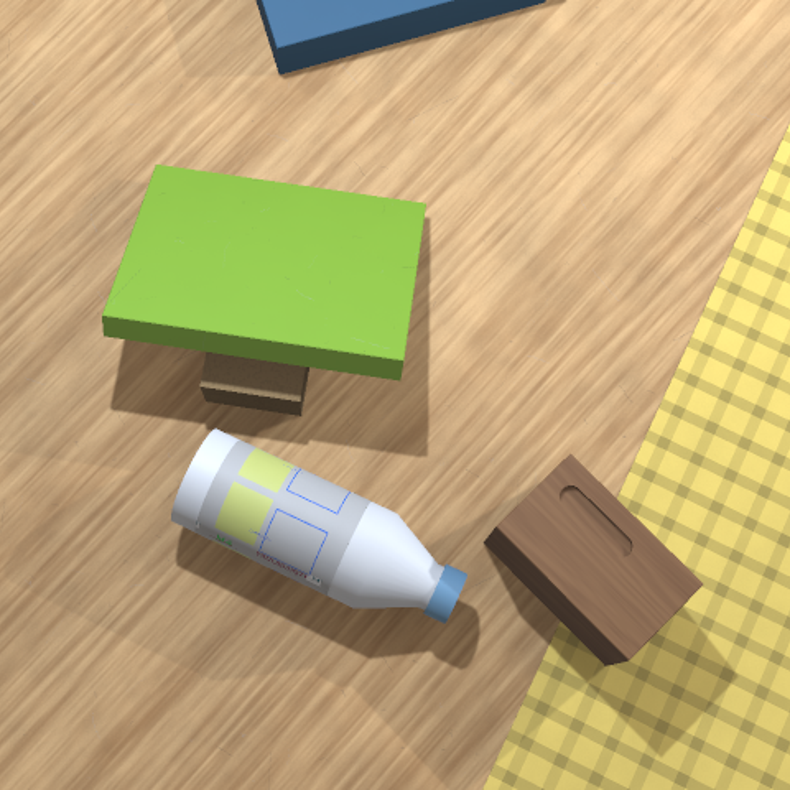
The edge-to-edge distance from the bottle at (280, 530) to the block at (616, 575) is 2.3 cm.
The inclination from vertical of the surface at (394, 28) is 0 degrees.
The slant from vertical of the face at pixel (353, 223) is 62 degrees.
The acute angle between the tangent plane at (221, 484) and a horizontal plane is 4 degrees.
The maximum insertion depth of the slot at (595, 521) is 0.3 cm.
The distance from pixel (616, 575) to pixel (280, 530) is 17.8 cm.
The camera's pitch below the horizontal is 76 degrees.
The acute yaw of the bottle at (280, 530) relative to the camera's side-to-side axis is 25 degrees.
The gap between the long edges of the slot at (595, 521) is 1.2 cm.
